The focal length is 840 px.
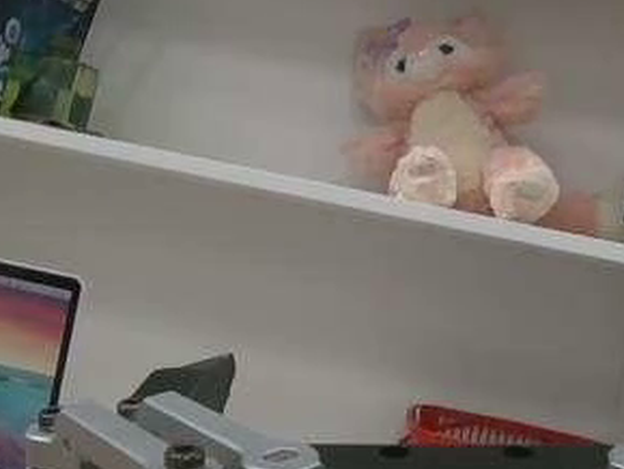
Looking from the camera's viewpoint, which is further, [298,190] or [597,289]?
[597,289]

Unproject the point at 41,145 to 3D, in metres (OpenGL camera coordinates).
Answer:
(-0.276, 0.093, -0.892)

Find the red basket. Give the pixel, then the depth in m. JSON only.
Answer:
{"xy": [495, 427], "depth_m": 1.033}

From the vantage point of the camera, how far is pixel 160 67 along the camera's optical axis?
1.120 metres

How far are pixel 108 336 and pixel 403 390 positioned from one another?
1.260 feet

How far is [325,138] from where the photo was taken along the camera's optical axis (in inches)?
42.86

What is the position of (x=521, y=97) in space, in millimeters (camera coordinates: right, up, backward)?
(240, 156, -938)

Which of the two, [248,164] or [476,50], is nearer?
[476,50]

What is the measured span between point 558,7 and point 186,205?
1.796ft

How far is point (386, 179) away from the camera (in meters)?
1.068

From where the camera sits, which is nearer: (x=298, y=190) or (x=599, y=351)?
(x=298, y=190)

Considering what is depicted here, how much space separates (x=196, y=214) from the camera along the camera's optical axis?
1.108 m

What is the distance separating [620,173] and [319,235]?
394 millimetres

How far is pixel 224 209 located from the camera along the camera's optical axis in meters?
1.103

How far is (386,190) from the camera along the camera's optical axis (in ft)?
3.505

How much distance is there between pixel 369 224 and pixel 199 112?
10.51 inches

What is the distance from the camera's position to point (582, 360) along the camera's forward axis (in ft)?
3.412

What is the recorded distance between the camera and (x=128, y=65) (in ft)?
3.691
